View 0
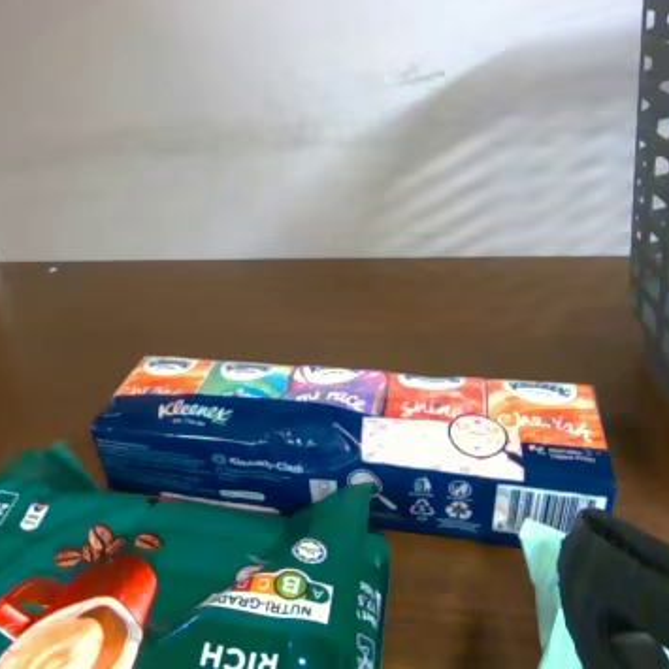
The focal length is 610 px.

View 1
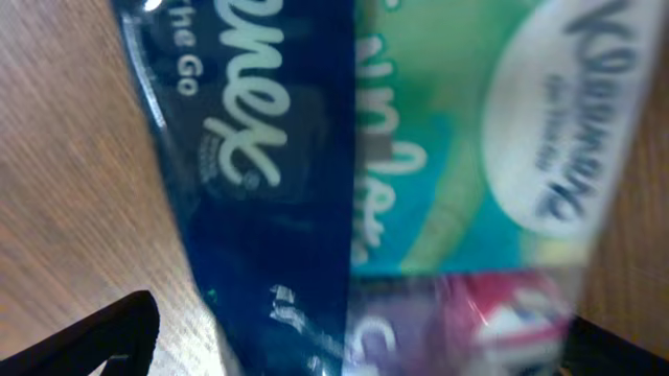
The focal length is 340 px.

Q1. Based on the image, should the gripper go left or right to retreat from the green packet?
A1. left

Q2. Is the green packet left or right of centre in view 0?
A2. left

